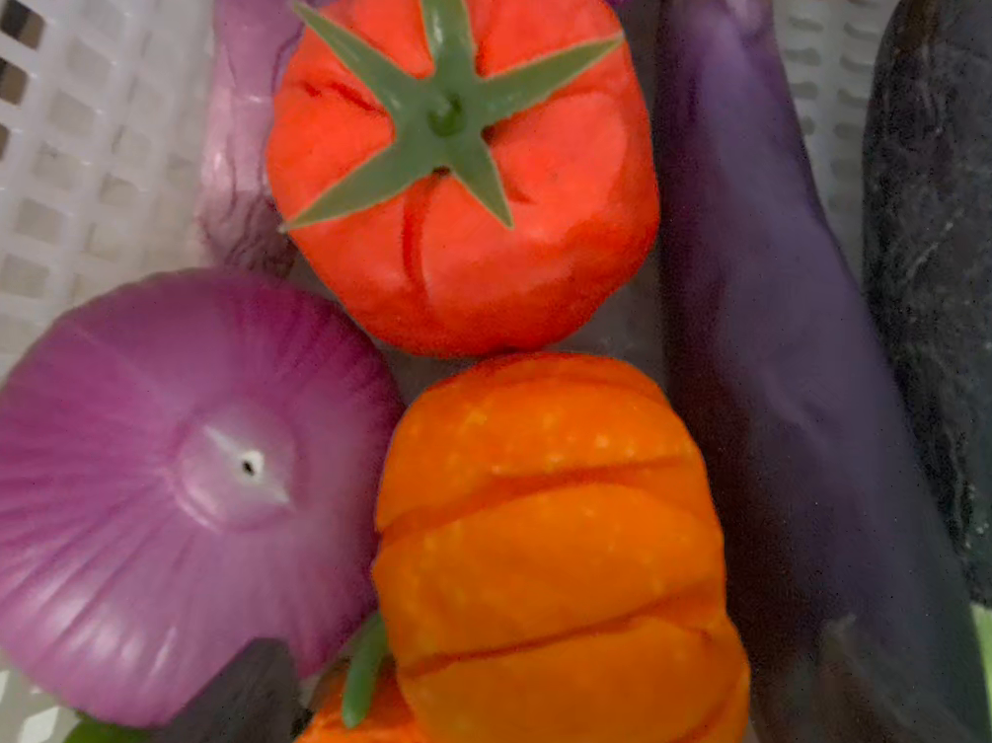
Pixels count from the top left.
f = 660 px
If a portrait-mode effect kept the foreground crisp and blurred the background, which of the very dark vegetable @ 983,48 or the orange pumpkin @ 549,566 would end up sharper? the orange pumpkin
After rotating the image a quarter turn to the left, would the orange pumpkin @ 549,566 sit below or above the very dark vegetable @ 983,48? below
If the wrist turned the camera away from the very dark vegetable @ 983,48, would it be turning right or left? left
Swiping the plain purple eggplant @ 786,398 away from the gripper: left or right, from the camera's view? right
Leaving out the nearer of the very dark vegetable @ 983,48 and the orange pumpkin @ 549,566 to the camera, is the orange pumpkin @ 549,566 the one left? no
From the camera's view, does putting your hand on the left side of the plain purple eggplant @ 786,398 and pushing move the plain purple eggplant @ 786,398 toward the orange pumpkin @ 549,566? no
